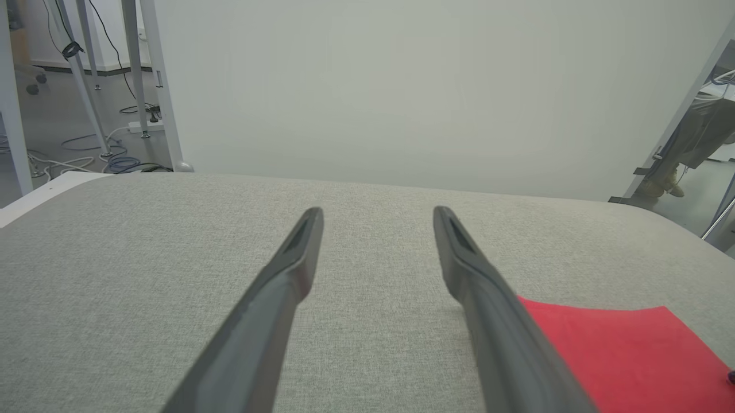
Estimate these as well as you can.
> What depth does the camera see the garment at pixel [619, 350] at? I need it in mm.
~232 millimeters.
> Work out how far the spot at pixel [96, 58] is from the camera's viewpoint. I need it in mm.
~2118 millimeters.
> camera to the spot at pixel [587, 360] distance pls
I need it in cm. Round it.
~22 centimeters.
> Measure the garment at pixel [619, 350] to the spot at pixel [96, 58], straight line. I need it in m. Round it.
~3.28 meters.
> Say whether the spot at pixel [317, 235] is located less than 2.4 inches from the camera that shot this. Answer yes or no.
No.
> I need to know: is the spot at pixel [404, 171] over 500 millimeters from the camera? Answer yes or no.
Yes.
